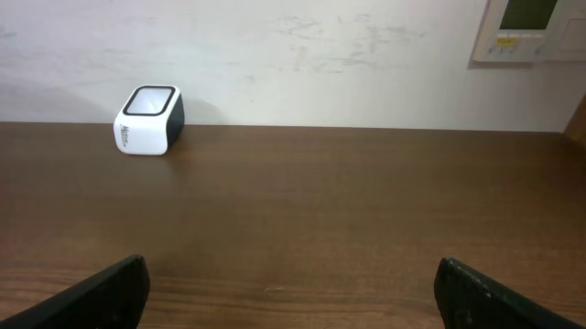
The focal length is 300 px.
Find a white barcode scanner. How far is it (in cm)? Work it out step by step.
Pixel: (149, 122)
Edges: (115, 120), (183, 120)
Apparent span = 183 - 115 = 68 px
Actual span ≈ 11.6 cm
Depth = focal length · actual span / apparent span = 300 · 11.6 / 68 = 51.2 cm
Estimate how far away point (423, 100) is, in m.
0.601
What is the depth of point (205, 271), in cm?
30.0
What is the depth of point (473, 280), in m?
0.076
